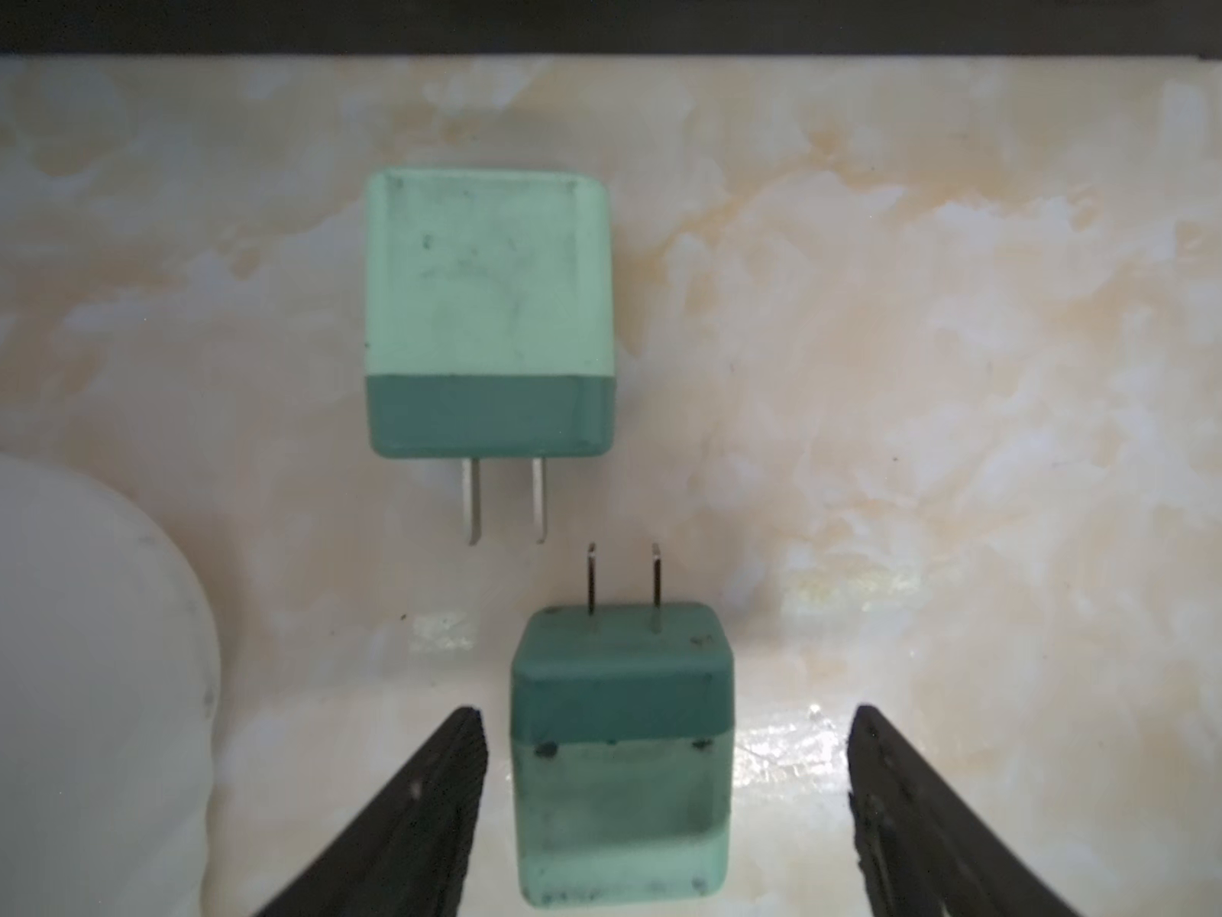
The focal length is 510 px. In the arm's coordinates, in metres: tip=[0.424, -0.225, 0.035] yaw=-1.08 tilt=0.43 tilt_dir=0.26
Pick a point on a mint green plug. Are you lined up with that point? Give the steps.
Mint green plug: pixel (622, 754)
Where the gripper would land: (672, 740)
Offset right in the picture ≈ -0.009 m
Offset up in the picture ≈ -0.001 m
Picture right, in the arm's axes = (cos(yaw), sin(yaw)) = (cos(-1.08), sin(-1.08)) = (0.471, -0.882)
Picture up, in the arm's axes = (-sin(yaw), cos(yaw)) = (0.882, 0.471)
Move = offset right · picture right + offset up · picture up = -0.009 · (0.471, -0.882) + (-0.001) · (0.882, 0.471) = (-0.005, 0.007) m
New position = tip + move = (0.424, -0.225) + (-0.005, 0.007) = (0.419, -0.218) m
Distance to move = √((-0.005)² + 0.007²) = 0.009 m
Lined up (within 0.02 m)? 0.009 < 0.02, so yes
